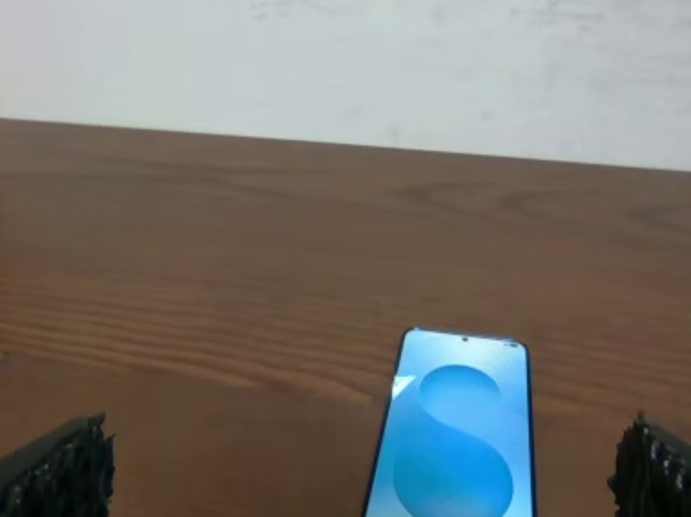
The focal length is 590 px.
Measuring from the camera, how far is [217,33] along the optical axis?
1.921 feet

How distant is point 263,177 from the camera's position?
22.03 inches

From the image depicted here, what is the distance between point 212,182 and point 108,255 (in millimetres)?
134

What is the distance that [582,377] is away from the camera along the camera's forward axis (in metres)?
0.34

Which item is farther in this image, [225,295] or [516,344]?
[225,295]

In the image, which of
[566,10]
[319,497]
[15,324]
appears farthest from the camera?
[566,10]

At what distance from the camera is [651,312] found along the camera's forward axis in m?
0.39

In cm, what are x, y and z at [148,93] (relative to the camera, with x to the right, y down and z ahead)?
(-20.9, -17.6, 63.3)

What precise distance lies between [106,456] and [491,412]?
242 millimetres

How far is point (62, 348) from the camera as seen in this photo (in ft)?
1.18

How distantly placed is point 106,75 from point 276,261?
0.34 metres

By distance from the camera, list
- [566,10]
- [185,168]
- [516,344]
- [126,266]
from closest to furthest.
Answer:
[516,344]
[126,266]
[566,10]
[185,168]

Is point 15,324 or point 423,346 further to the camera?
point 15,324

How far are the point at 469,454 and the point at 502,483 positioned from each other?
21mm

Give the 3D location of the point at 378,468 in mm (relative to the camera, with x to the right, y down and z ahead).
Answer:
(16, 99, 281)

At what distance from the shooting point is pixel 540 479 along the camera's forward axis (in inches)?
11.14

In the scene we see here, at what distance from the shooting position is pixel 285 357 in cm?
35.4

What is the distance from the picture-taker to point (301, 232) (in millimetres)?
476

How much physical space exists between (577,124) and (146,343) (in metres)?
0.45

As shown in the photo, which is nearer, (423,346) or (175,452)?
(175,452)

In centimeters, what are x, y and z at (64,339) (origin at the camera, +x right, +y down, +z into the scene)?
(-17.1, 4.9, 36.9)

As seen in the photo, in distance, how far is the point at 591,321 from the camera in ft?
1.25

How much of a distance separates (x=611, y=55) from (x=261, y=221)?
1.164 ft
